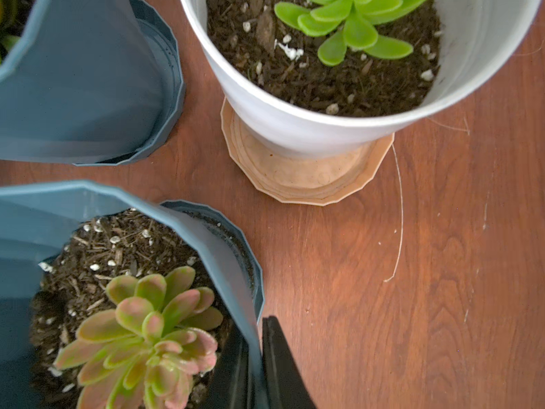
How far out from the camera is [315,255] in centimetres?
20.9

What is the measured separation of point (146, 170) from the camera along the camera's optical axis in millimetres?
197

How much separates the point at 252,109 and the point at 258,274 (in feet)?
0.464

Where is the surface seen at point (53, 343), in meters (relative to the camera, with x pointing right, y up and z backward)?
(-0.121, -0.071, -0.119)

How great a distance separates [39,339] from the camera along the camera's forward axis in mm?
118

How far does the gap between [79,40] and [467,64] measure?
0.160m

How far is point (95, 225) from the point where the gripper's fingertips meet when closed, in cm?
10.3

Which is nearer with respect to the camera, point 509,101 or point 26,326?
point 26,326

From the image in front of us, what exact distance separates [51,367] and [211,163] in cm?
15.8

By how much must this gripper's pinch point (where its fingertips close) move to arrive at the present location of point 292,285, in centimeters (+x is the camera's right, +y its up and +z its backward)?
(2.3, -1.8, -11.2)

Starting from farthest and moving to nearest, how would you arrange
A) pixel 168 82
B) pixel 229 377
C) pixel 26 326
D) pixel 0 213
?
pixel 168 82 → pixel 26 326 → pixel 0 213 → pixel 229 377

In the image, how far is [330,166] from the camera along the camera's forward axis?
205 millimetres

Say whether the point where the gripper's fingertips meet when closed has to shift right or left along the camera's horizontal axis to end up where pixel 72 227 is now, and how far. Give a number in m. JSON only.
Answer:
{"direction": "left", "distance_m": 0.108}

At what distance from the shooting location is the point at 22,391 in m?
0.111

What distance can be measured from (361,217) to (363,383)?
138 mm

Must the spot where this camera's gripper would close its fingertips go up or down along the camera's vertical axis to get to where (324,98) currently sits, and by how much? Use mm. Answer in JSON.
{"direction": "up", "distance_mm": 96}

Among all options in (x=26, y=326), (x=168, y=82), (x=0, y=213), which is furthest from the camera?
(x=168, y=82)

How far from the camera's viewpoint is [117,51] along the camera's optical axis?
4.48 inches

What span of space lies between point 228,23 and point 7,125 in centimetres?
10.4

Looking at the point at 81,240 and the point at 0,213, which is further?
the point at 81,240

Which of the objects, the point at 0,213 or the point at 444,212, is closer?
the point at 0,213

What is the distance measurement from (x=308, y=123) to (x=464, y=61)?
2.96 inches

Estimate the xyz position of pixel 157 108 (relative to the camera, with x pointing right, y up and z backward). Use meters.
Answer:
(-0.092, 0.072, -0.177)

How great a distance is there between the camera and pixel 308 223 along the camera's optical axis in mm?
208

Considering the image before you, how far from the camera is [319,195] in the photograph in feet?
0.663

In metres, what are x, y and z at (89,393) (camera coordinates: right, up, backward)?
(-0.078, -0.075, -0.093)

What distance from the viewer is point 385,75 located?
0.110 m
